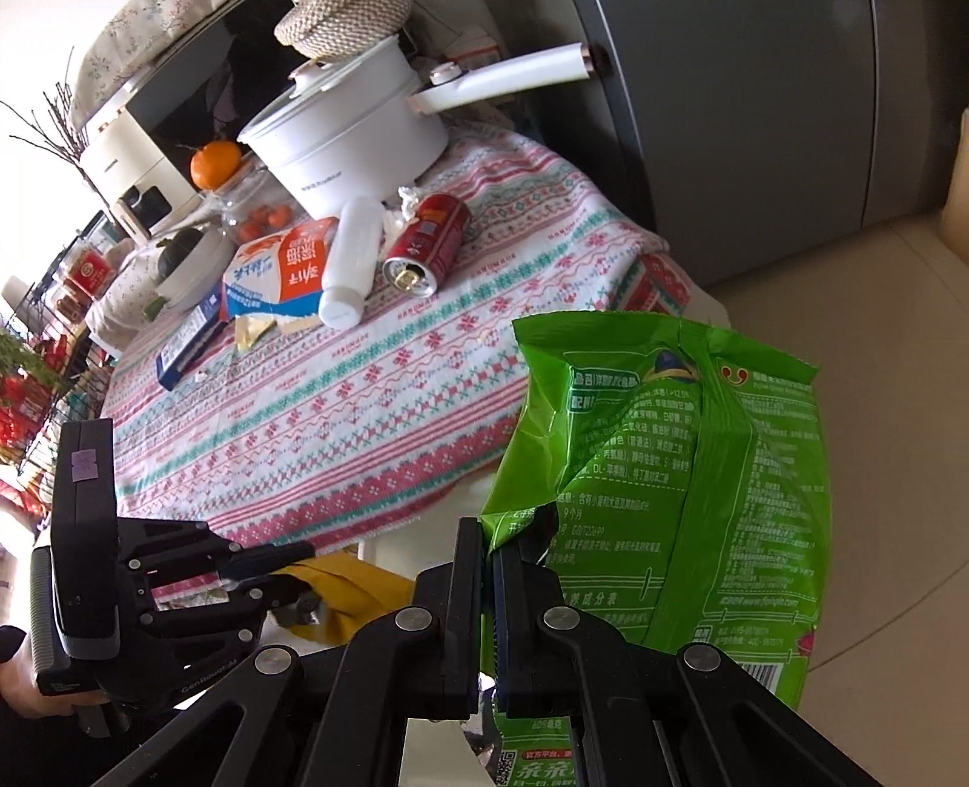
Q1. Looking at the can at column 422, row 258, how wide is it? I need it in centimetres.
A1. 4.9 centimetres

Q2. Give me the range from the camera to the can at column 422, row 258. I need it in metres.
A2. 0.338 metres

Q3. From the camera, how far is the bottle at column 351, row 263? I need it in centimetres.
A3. 39.2 centimetres

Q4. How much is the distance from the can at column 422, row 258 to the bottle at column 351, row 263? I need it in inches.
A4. 3.7 inches

